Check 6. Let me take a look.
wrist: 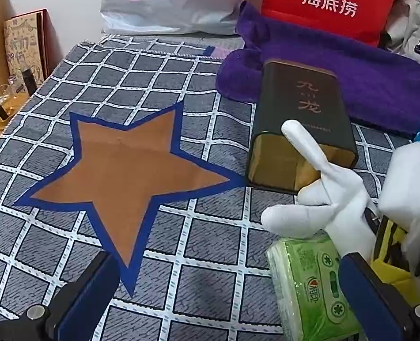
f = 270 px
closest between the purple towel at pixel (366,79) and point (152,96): point (152,96)
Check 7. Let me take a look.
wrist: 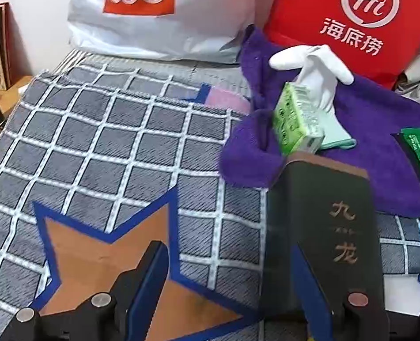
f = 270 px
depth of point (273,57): 11 inches
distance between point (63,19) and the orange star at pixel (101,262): 20 inches
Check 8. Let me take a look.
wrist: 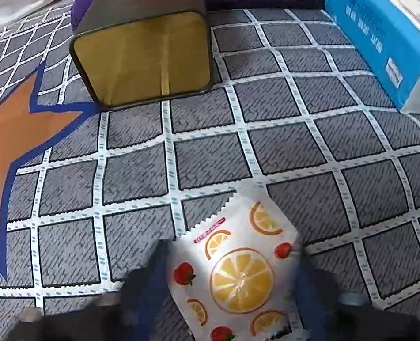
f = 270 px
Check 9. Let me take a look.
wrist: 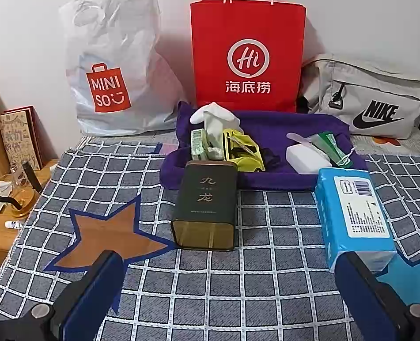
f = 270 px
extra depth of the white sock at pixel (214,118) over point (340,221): 7 inches
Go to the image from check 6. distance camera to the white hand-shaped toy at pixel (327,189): 6 inches
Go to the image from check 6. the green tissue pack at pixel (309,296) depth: 5 inches
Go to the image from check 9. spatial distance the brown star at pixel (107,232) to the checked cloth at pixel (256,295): 9 inches
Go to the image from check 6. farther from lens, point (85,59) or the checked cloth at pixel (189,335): point (85,59)
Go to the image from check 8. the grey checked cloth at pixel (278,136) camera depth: 6 inches
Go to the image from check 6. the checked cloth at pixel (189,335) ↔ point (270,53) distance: 15 inches
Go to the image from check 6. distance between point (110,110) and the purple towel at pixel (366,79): 15 inches
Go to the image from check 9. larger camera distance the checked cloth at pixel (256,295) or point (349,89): point (349,89)
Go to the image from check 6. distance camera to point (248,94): 11 inches
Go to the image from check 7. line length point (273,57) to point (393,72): 9 inches
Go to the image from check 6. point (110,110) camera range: 11 inches
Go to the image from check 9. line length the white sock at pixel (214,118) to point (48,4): 22 inches
